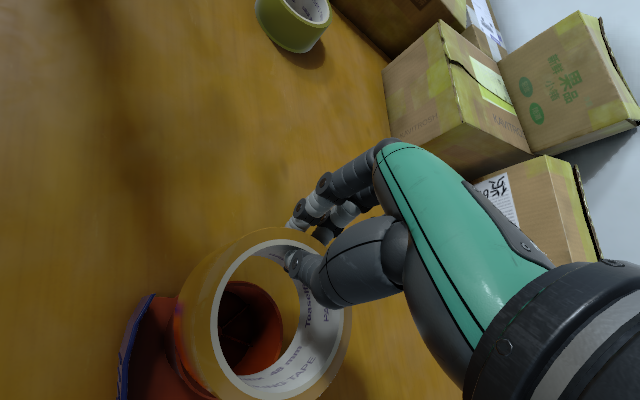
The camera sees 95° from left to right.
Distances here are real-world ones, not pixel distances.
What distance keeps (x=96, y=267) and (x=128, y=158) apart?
92mm

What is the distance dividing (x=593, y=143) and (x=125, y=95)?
0.686 metres

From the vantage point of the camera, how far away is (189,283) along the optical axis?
0.547 feet

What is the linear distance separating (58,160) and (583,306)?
0.303 meters

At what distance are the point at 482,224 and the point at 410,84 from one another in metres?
0.427

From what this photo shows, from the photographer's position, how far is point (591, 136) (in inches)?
17.72

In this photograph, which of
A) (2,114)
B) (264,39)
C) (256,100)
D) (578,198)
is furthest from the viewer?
(578,198)

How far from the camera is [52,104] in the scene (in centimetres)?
23.0

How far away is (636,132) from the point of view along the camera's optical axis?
0.460 meters

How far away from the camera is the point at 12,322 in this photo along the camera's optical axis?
0.185 m

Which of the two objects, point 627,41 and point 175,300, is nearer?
point 175,300

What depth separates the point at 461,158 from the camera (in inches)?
18.79

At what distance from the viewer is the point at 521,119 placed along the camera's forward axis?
1.603ft

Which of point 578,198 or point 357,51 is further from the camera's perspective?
point 357,51

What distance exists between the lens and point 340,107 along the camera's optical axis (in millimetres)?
427

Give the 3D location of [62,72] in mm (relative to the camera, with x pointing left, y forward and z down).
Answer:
(212, 240, -105)

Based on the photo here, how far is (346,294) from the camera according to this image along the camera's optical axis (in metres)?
0.114

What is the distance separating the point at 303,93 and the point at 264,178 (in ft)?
0.475

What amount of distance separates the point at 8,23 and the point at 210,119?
6.30 inches

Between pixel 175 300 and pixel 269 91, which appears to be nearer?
pixel 175 300

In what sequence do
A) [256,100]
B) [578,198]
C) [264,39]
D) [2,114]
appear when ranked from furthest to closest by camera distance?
[578,198]
[264,39]
[256,100]
[2,114]

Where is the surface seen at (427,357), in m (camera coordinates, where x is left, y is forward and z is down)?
(-0.140, 0.379, 0.204)

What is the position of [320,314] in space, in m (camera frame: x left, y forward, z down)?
(0.000, 0.199, 0.078)
